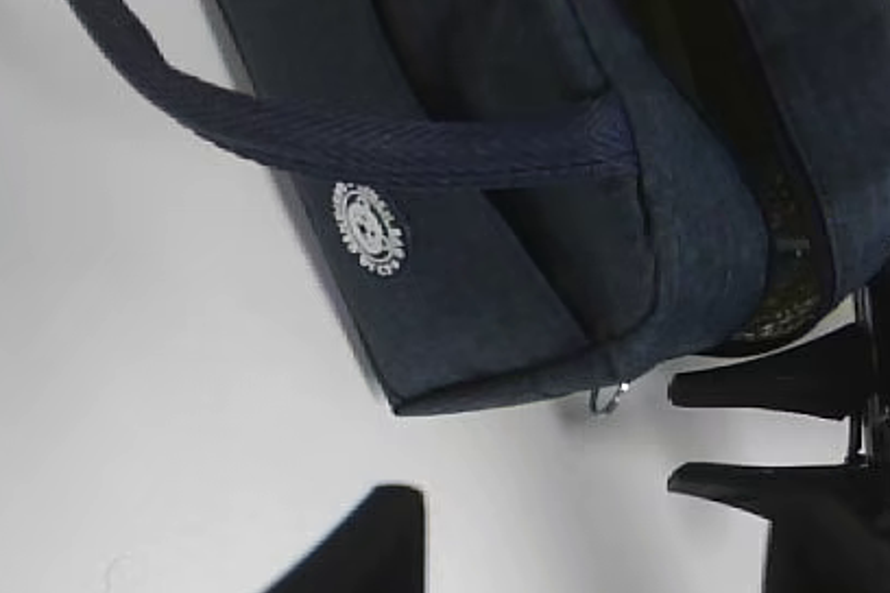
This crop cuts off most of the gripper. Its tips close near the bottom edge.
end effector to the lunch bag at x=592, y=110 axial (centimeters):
14.0
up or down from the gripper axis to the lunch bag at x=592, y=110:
up
